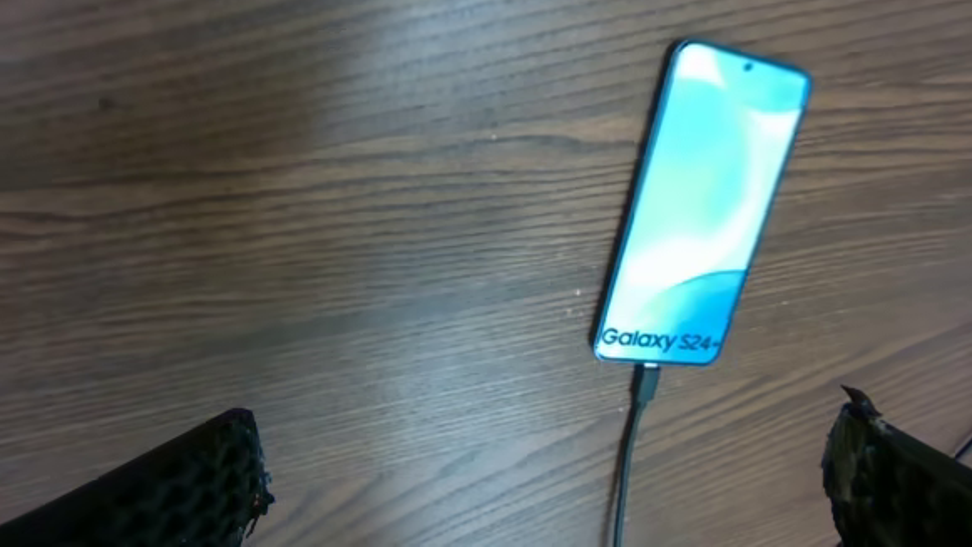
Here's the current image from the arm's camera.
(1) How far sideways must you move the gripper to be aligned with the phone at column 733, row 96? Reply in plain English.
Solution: Estimate: 3.7 in to the right.
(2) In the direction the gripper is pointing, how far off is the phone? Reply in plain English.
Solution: That'd be 7.2 in.
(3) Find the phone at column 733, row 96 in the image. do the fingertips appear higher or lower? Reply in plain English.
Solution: The fingertips are lower in the image.
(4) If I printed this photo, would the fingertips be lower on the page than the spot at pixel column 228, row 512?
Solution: No.
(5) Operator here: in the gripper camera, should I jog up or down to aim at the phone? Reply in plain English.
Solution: Up, in the camera frame.
